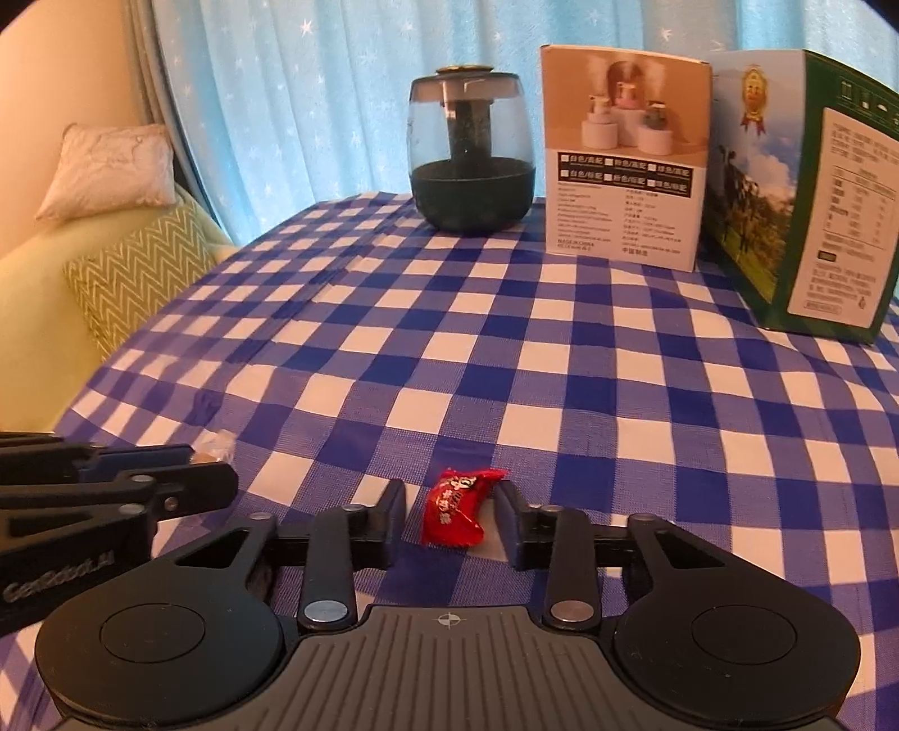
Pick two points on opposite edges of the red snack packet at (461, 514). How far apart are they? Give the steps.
Real size ≈ 2.9 cm
Opposite edges: (457, 547), (467, 472)
Apparent size = √((467 − 457)² + (547 − 472)²) = 76 px
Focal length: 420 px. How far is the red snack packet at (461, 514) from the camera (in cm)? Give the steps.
Depth = focal length × real size ÷ apparent size = 420 × 2.9 ÷ 76 = 16.0 cm
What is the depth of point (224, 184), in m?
0.994
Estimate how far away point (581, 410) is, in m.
0.200
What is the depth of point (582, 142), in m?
0.271
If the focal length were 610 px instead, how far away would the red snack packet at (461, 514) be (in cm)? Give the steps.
Depth = focal length × real size ÷ apparent size = 610 × 2.9 ÷ 76 = 23.3 cm
